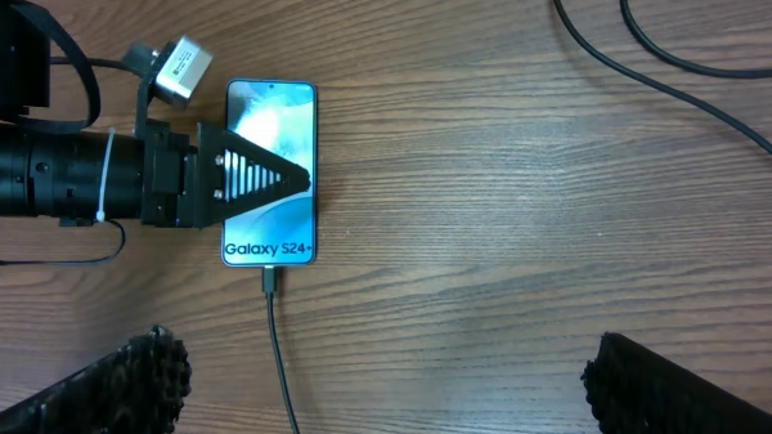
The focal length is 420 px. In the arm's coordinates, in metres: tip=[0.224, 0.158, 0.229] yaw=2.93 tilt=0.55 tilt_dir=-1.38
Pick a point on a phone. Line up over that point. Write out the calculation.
Phone: at (268, 235)
Where the gripper would land: (468, 267)
Error right in the image ≈ -0.165 m
Error up in the image ≈ 0.023 m
Image right, in the arm's axes = (cos(yaw), sin(yaw)) = (cos(2.93), sin(2.93)) = (-0.978, 0.210)
Image up, in the arm's axes = (-sin(yaw), cos(yaw)) = (-0.210, -0.978)
Move = error right * image right + error up * image up = -0.165 * (-0.978, 0.210) + 0.023 * (-0.210, -0.978) = (0.157, -0.057) m
New position = tip + move = (0.224, 0.158) + (0.157, -0.057) = (0.381, 0.101) m
Distance to move = sqrt(0.157^2 + (-0.057)^2) = 0.167 m
Lined up to begin with (within 0.02 m)? 0.167 >= 0.02, so no
